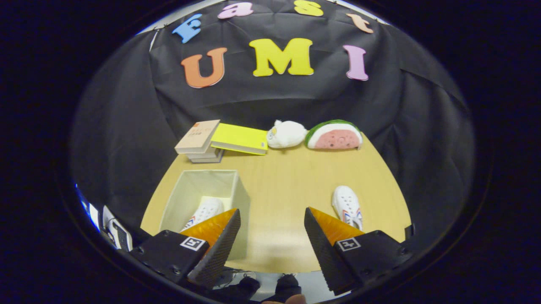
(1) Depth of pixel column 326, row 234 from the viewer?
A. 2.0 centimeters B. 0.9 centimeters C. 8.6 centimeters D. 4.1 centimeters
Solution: C
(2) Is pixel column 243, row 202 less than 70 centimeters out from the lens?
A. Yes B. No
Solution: A
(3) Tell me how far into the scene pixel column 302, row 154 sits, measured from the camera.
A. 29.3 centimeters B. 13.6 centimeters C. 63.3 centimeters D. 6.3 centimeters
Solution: C
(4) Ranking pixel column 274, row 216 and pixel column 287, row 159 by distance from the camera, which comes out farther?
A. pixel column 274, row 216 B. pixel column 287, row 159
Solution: B
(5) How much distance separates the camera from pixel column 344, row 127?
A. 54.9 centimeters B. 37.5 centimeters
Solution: A
